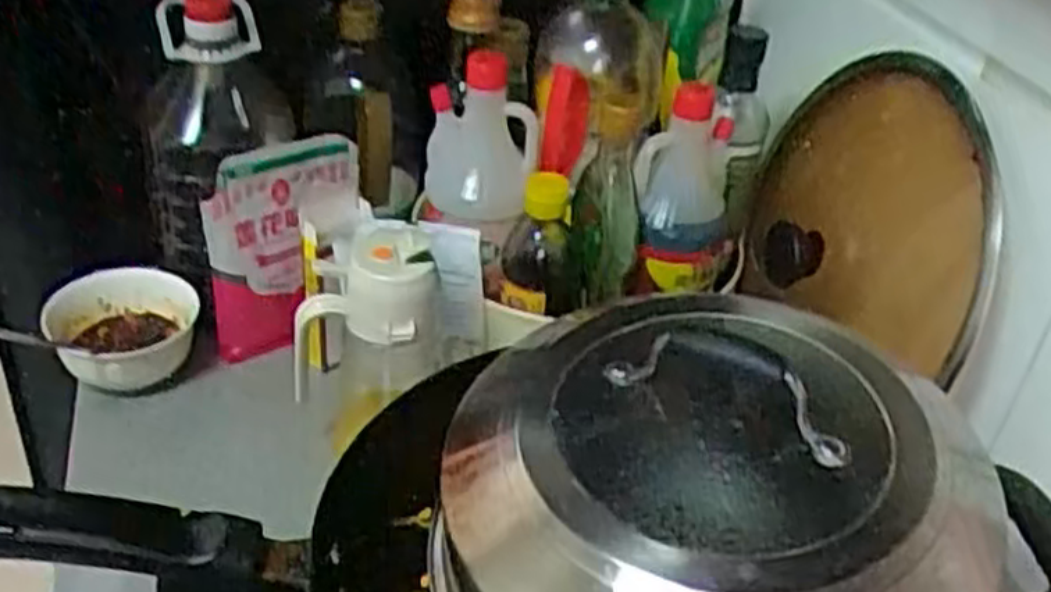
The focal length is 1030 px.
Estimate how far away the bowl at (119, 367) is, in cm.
81.9
